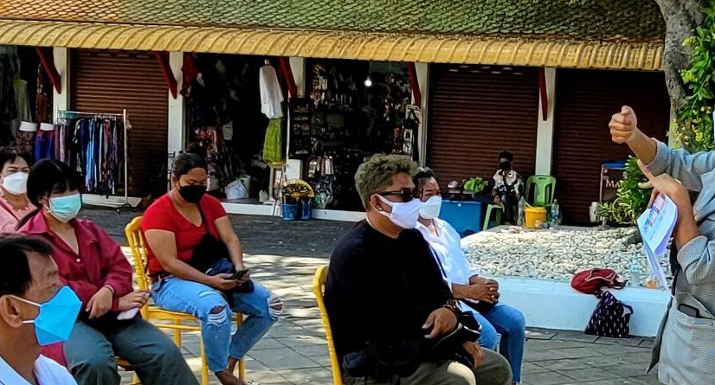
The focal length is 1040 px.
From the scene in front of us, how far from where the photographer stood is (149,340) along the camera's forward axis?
4.66 meters

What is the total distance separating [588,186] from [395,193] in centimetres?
1100

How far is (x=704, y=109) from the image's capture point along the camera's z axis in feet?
28.1

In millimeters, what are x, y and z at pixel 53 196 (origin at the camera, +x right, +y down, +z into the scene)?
(-1324, 25, 4755)

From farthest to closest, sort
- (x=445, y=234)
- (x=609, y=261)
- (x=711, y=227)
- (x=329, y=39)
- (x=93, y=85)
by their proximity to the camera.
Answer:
(x=93, y=85), (x=329, y=39), (x=609, y=261), (x=445, y=234), (x=711, y=227)

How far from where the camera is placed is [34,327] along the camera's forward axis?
253cm

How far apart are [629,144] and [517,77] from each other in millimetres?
12103

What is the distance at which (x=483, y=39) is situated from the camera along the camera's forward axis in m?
13.6

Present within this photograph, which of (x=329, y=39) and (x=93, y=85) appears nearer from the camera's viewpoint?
(x=329, y=39)

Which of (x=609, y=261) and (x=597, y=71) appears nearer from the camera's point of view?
(x=609, y=261)

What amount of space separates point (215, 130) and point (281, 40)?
8.56 ft

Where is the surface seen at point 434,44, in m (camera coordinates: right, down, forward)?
(1.00, -1.91, 13.52)

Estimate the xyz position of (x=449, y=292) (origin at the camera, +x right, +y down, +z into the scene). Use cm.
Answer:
(39, 43, 439)

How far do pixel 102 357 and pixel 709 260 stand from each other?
274cm

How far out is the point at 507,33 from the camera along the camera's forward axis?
13.7 meters

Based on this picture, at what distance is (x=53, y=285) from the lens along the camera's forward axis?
254cm

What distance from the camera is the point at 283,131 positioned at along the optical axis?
1576 centimetres

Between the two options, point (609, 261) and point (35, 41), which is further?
point (35, 41)

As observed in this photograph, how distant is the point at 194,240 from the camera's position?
19.3 feet

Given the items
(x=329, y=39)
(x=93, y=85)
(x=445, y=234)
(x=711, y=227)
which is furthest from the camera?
(x=93, y=85)

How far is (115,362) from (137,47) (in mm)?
10056

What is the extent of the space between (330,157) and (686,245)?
12.8 m

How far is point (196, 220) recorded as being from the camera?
19.4 feet
